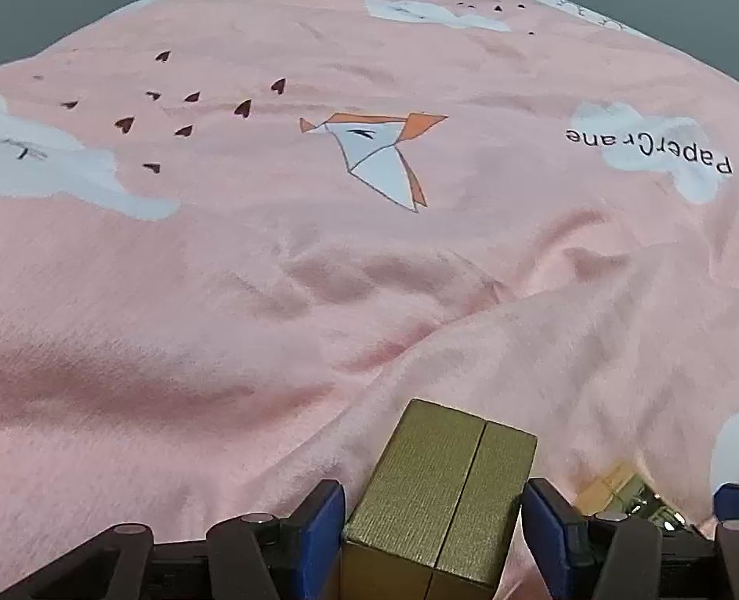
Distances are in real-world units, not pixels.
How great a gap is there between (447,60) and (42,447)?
0.485m

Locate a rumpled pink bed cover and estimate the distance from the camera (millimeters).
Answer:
(359,271), 264 millimeters

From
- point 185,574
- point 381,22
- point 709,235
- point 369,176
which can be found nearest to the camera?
point 185,574

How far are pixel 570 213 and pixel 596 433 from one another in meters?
0.157

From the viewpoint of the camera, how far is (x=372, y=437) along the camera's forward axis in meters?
0.193

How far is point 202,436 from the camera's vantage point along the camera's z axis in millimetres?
177

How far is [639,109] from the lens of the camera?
50.8cm

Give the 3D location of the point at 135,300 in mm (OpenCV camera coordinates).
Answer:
(-74, -1, 174)

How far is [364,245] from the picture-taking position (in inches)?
10.70

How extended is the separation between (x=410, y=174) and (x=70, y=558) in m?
0.299

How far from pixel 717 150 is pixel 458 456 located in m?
0.489

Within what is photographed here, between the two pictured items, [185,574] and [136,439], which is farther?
[136,439]

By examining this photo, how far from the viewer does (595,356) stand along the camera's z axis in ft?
0.819

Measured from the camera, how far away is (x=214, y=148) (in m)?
0.327

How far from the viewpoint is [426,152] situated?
1.228 ft

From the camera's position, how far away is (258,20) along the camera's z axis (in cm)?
48.4

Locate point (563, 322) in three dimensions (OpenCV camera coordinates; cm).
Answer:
(8.7, 0.9, 25.4)

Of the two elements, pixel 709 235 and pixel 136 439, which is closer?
pixel 136 439

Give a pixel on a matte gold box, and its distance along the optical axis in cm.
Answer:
(437, 522), 13.4 cm
